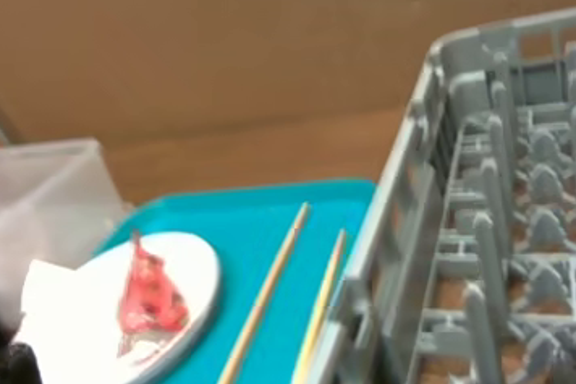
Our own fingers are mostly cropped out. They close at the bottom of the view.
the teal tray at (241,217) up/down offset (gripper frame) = down 7 in
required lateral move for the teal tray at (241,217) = left
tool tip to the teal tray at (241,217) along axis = 16 in
